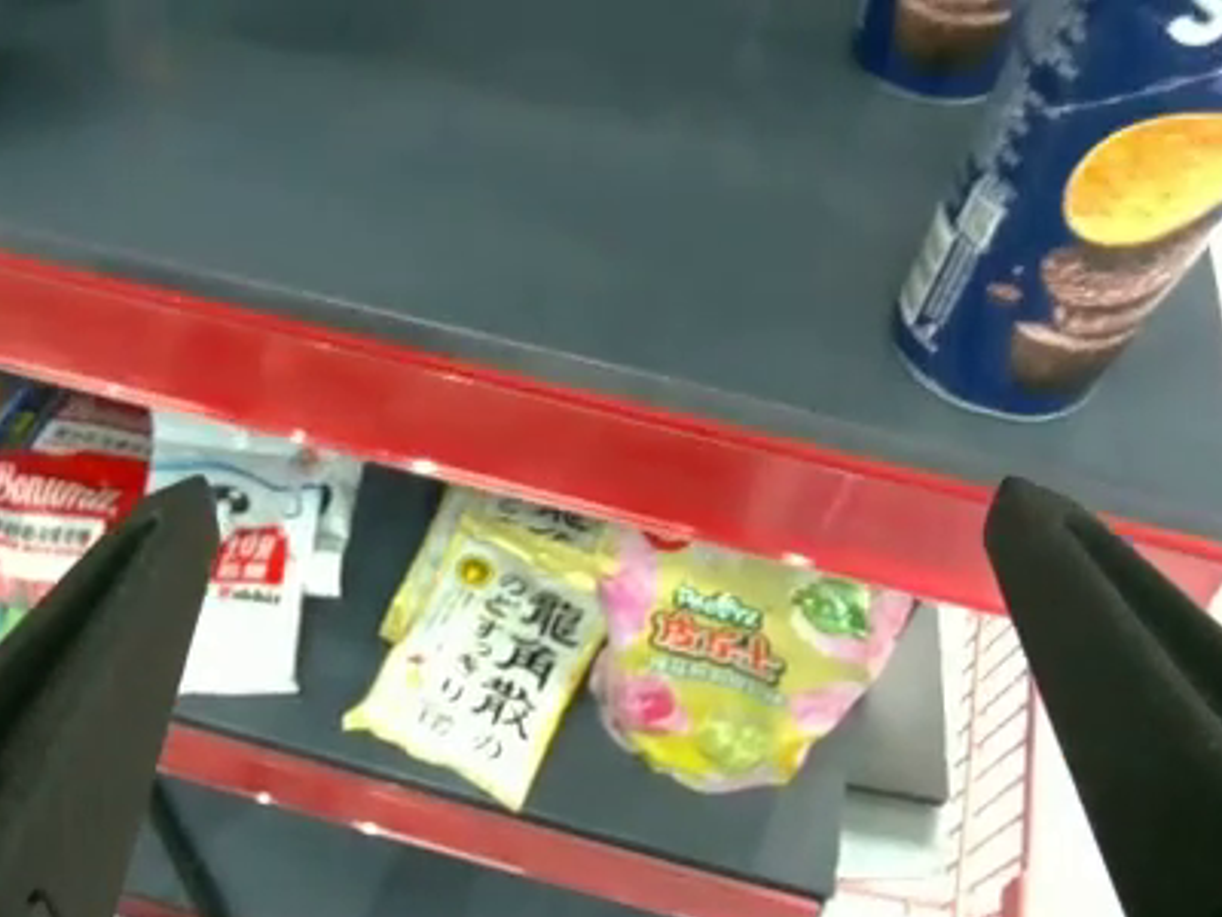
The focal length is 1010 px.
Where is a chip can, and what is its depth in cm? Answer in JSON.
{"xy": [1156, 90], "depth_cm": 21.5}
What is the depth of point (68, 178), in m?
0.351
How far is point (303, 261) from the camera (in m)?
0.329
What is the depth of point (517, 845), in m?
0.669
